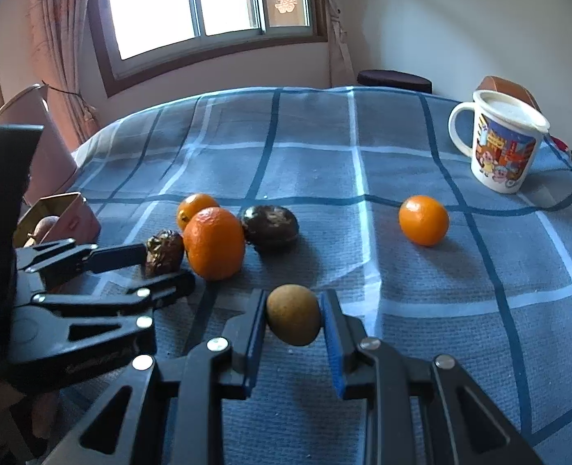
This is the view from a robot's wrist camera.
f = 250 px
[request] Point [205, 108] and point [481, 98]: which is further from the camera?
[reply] Depth comparison of point [205, 108] and point [481, 98]: the farther is point [205, 108].
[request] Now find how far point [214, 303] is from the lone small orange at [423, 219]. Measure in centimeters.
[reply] The lone small orange at [423, 219] and point [214, 303] sit about 15.3 centimetres from each other.
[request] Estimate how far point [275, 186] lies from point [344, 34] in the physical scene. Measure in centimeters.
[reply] The 3D distance between point [344, 34] and point [275, 186] comes to 234.3 centimetres.
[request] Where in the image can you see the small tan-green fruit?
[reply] [293, 321]
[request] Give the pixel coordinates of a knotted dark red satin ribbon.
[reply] This photo doesn't show any knotted dark red satin ribbon.
